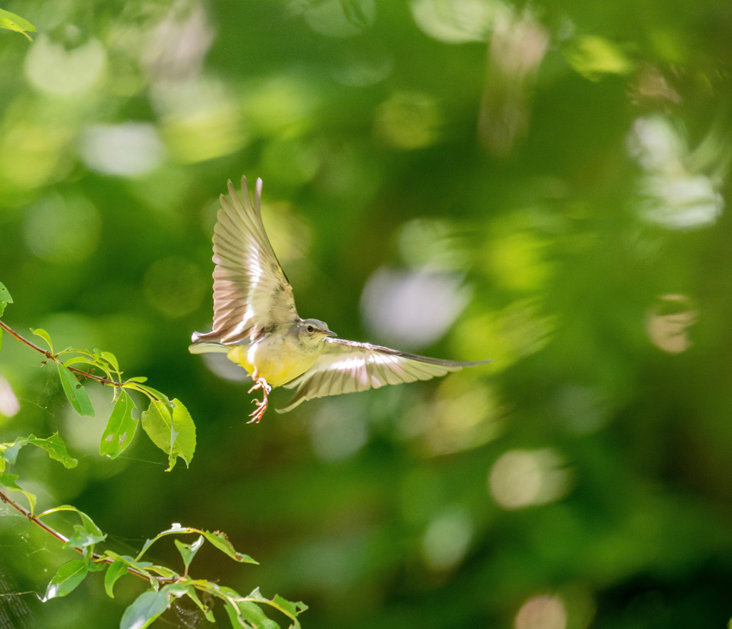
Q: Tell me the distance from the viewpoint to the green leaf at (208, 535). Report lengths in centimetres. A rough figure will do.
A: 51
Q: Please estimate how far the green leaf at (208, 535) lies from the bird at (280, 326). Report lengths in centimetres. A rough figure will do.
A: 13
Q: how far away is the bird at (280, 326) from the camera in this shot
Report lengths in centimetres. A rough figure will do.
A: 57
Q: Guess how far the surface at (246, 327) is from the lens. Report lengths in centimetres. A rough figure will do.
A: 57
